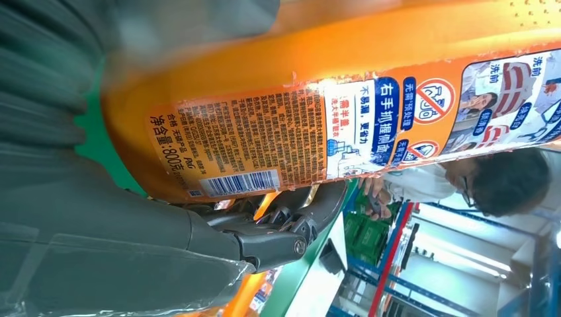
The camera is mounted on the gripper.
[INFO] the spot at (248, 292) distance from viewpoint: 43 cm
